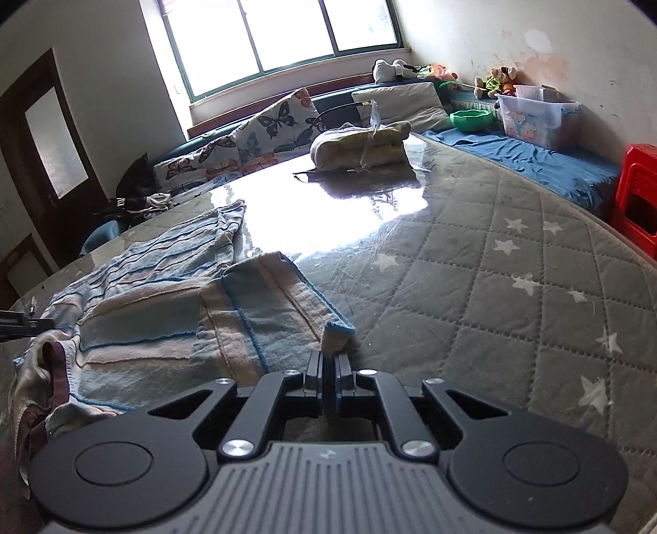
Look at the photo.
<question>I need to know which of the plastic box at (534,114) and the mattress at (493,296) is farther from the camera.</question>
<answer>The plastic box, I'd say.</answer>
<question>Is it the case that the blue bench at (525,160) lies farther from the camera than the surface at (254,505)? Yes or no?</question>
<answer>Yes</answer>
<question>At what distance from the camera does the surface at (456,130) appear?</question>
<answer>Estimated at 160.2 cm.</answer>
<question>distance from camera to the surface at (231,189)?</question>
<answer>The depth is 55.2 cm.</answer>
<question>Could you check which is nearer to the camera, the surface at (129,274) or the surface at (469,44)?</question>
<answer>Pretty sure it's the surface at (129,274).</answer>
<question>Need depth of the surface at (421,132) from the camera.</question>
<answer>The camera is 170.1 cm from the surface at (421,132).</answer>
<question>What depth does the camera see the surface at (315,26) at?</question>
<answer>219.0 cm.</answer>
